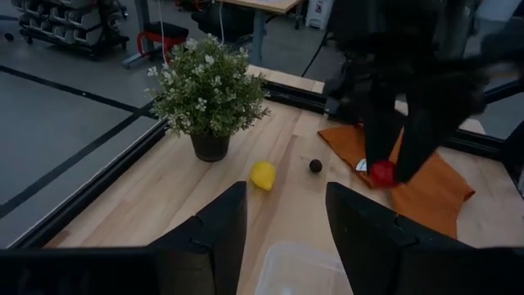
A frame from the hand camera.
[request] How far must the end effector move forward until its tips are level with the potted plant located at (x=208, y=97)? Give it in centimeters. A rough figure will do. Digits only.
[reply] 30
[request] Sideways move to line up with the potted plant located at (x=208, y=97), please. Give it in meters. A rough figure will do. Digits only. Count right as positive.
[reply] -0.09
